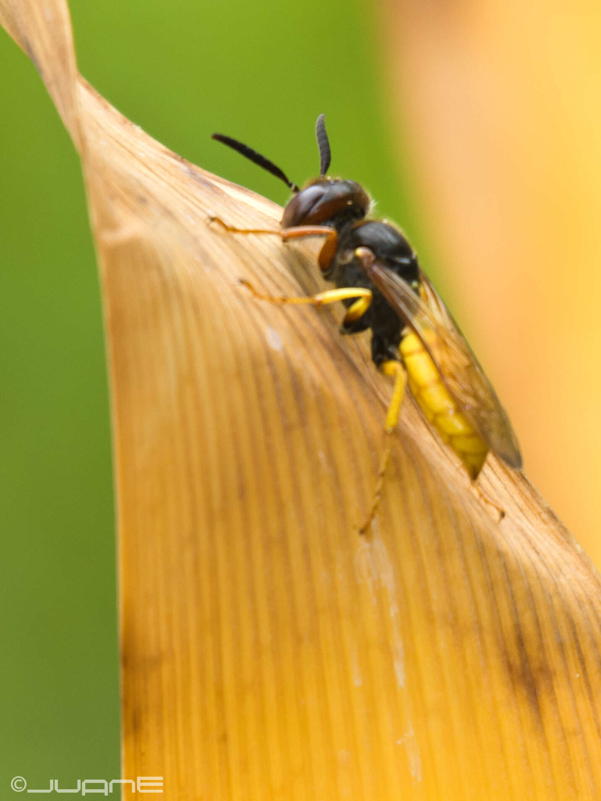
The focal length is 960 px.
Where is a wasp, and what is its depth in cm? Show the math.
Position in the image: (389, 313)
Opposite edges: (219, 134), (502, 515)
Apparent span = sqrt((502 - 219)^2 + (515 - 134)^2) = 475 px
True span: about 1.6 cm
Depth = focal length * true span / apparent span = 960 * 1.6 / 475 = 3.2 cm
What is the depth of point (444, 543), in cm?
2.3
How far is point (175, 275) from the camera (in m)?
0.022
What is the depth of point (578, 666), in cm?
2.3
